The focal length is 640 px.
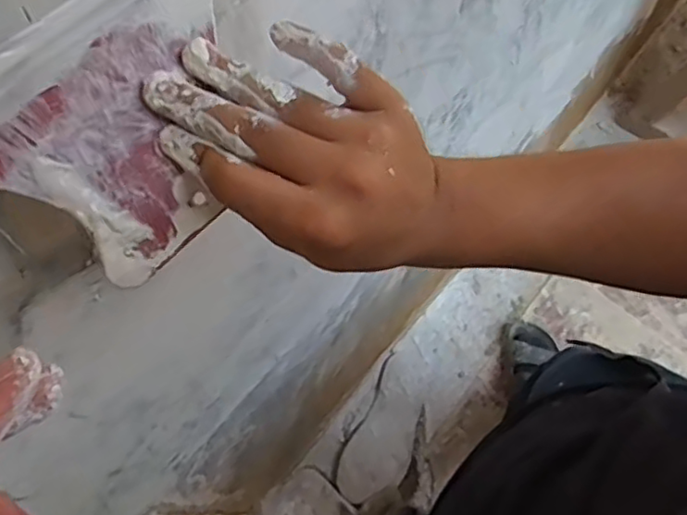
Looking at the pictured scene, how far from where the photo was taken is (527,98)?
95.7 centimetres

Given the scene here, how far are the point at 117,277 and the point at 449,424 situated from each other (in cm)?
111.0

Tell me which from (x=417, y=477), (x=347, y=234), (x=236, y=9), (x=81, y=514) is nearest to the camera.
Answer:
(x=347, y=234)

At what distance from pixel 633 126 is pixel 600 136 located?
7.5cm

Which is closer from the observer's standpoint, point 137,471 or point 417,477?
point 137,471

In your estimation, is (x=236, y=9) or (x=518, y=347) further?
(x=518, y=347)

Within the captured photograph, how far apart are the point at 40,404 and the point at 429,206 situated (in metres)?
0.167

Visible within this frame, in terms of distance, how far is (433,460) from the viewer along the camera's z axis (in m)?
1.273

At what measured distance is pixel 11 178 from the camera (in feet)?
0.747

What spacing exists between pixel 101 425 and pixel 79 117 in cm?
30.6

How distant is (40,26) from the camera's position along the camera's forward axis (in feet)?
0.708

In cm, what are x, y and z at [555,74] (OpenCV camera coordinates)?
(34.4, -29.9, 99.5)

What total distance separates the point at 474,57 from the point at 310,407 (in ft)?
1.988

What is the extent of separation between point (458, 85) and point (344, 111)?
1.451 feet

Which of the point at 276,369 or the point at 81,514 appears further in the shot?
the point at 276,369

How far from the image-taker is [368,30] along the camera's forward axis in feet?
1.361

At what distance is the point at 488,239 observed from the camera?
0.937 ft

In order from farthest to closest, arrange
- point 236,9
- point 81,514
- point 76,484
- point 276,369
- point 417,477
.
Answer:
point 417,477
point 276,369
point 81,514
point 76,484
point 236,9

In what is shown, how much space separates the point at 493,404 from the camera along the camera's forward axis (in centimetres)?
129.2

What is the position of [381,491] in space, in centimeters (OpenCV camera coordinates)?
(6.8, 40.6, 123.7)

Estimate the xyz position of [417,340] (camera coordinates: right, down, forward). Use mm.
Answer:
(147, 157, 1329)

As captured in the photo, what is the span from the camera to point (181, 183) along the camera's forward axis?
263 mm

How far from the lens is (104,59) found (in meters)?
0.235
